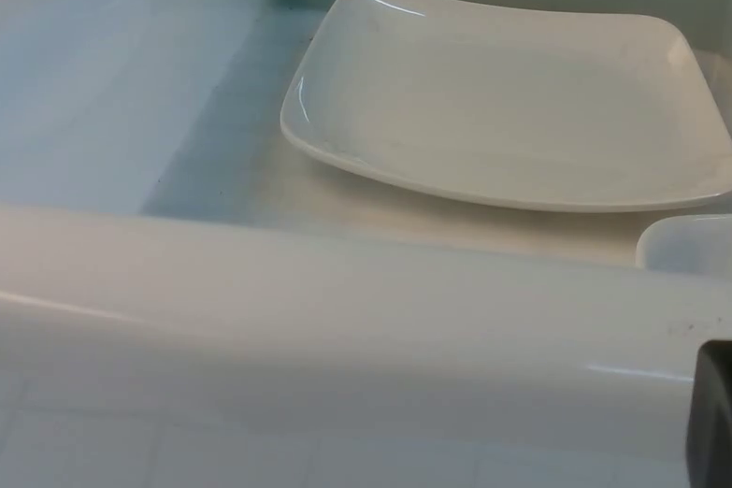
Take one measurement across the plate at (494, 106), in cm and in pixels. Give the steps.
Actual size ≈ 22.9 cm
Edges: (292, 79), (725, 128)
Size in the image = √((725 − 292)² + (128 − 79)²) = 436 px
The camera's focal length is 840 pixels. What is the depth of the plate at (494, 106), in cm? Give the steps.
Depth = focal length × actual size / size in the image = 840 × 22.9 / 436 = 44.1 cm
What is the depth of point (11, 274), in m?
0.12
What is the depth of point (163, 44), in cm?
39.8
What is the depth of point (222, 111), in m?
0.44
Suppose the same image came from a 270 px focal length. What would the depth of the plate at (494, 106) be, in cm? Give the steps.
Depth = focal length × actual size / size in the image = 270 × 22.9 / 436 = 14.2 cm
